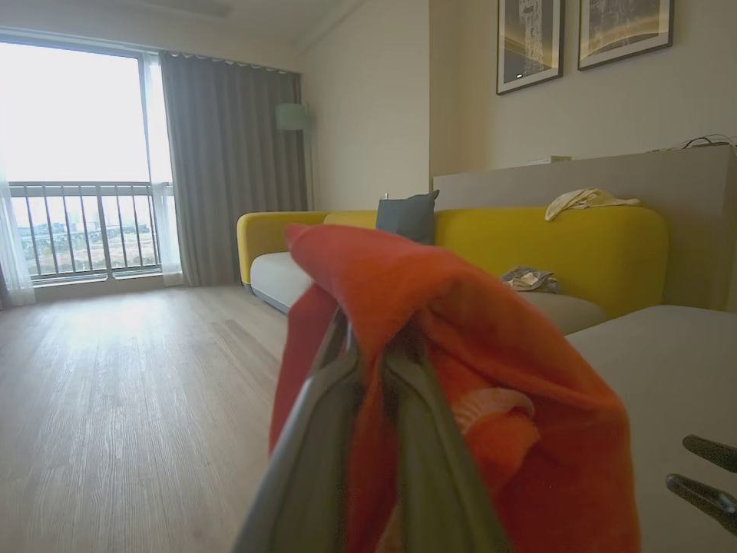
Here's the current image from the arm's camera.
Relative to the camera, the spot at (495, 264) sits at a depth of 5 ft.
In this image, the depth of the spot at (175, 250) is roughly 11 ft.
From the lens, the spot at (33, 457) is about 3 ft away.
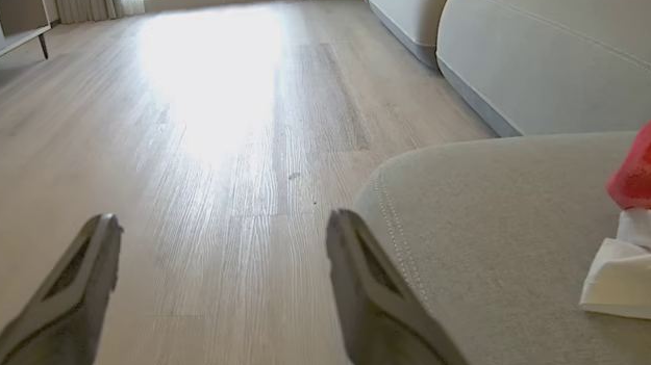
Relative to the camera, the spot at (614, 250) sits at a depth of 1 ft.
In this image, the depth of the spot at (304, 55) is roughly 7 ft.
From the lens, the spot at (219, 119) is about 5 ft away.
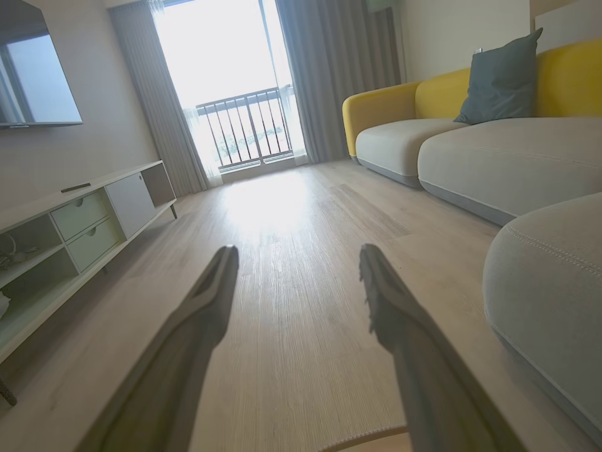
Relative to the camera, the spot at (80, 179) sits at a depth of 6 ft.
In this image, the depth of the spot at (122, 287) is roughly 5 ft.
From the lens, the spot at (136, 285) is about 5 ft away.
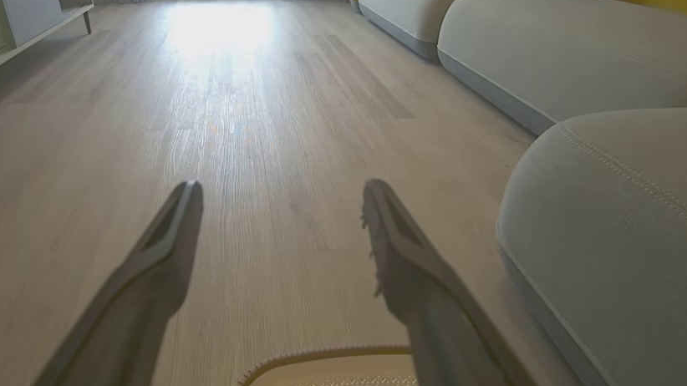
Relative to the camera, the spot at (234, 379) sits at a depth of 2 ft.
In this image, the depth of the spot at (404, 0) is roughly 6 ft.
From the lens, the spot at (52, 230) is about 3 ft away.
